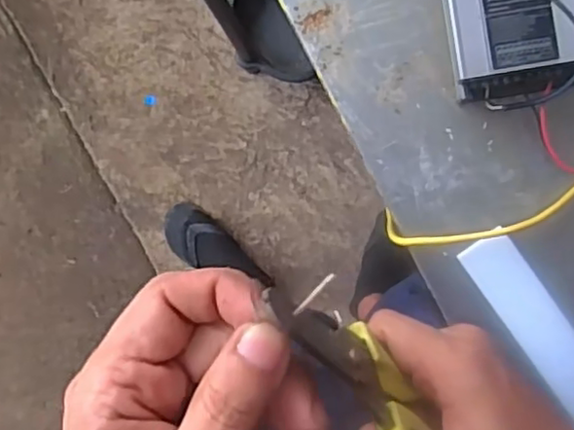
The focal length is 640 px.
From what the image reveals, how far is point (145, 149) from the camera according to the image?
1.412 meters

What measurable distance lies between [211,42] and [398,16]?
2.757ft

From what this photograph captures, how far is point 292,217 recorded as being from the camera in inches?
54.12

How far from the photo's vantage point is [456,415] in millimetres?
263

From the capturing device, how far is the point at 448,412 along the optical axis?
266 millimetres

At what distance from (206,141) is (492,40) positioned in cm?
94.2

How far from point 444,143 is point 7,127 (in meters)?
1.124

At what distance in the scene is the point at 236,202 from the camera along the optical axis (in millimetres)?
1398

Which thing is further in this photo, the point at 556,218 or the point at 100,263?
the point at 100,263

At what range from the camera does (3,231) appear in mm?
1491

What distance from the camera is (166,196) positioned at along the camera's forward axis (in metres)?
1.415

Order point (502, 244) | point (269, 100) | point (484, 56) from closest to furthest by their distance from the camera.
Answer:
point (484, 56) < point (502, 244) < point (269, 100)

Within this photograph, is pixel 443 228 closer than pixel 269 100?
Yes

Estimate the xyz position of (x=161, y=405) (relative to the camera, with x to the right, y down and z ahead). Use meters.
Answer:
(-0.039, 0.063, 0.223)

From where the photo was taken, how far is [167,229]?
55.30 inches

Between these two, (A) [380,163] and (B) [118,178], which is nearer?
(A) [380,163]

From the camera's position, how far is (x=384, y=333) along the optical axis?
0.282 m

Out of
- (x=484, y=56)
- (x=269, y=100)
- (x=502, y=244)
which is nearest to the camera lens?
(x=484, y=56)

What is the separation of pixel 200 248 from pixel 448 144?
87.7 cm

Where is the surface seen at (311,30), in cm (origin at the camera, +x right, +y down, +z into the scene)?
(2.6, -16.4, 57.5)

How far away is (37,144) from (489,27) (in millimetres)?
1138

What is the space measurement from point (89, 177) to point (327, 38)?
3.174 feet

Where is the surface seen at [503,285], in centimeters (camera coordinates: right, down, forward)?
(20.2, 6.6, 56.6)
